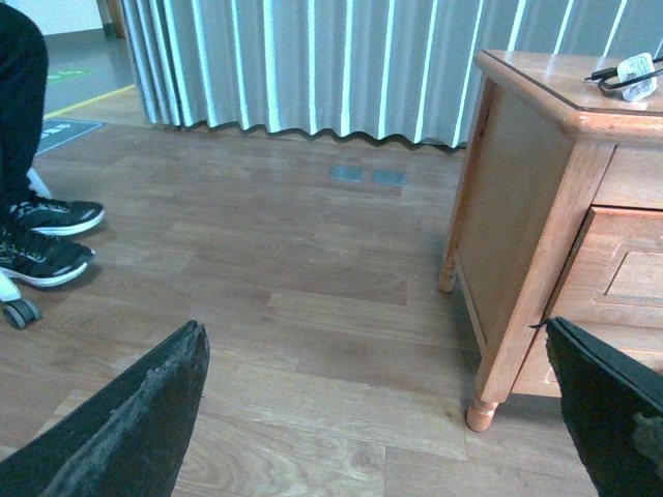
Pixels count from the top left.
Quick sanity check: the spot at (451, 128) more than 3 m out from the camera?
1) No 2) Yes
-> 1)
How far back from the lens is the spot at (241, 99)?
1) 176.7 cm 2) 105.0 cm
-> 1)
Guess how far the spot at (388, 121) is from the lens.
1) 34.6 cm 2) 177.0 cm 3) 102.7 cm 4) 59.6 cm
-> 2)
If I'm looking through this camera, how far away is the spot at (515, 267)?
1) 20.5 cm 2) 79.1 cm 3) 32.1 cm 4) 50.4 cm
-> 4)
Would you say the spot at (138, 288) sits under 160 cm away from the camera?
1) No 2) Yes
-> 2)
